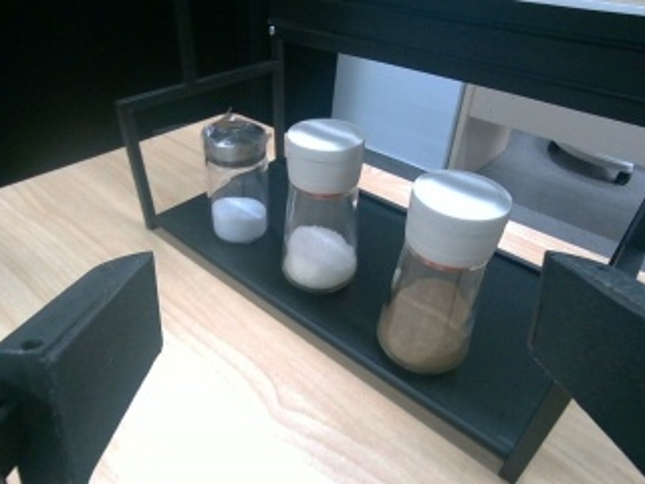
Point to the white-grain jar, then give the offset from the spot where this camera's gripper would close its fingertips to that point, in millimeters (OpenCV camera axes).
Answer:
(321, 206), offset (-6, -34, 226)

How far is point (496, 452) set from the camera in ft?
0.945

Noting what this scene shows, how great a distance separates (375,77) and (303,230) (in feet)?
5.397

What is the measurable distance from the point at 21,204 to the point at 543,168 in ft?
7.014

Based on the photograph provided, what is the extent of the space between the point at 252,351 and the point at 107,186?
0.332 m

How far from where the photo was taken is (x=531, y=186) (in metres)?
1.960

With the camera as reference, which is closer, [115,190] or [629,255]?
[629,255]

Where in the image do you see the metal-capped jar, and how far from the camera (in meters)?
(236, 182), 0.410 meters

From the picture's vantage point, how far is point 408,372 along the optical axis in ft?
1.091

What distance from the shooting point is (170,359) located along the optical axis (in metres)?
0.354

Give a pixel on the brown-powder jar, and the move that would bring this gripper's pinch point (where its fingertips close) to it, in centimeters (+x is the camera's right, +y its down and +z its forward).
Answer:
(440, 273), offset (6.8, 1.3, 16.3)

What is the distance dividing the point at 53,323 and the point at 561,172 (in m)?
2.333

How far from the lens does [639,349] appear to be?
7.1cm

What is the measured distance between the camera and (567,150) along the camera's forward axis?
2.107 meters

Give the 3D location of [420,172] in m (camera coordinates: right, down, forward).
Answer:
(0.422, -0.301, 1.917)

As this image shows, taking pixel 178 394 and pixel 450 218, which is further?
pixel 178 394

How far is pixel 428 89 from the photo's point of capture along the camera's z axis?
1.732 metres

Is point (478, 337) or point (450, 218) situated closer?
point (450, 218)

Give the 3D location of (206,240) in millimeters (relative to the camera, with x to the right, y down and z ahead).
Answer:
(-120, -1, 451)

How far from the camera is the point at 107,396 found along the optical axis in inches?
2.88
